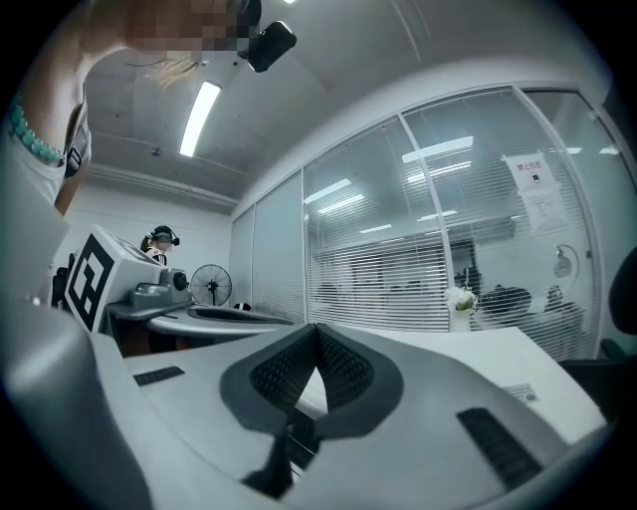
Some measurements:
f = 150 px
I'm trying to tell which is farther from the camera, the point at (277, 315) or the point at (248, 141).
point at (248, 141)
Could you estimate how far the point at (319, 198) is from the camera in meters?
1.33
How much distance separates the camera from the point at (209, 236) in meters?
2.52
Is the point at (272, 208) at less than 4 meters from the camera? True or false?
true
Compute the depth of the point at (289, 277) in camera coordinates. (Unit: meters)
1.48
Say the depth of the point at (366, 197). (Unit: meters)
1.03
